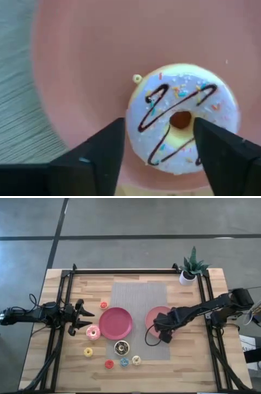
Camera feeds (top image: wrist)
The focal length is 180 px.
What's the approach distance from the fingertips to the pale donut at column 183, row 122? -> 27 millimetres.
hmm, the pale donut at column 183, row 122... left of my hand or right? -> Right.
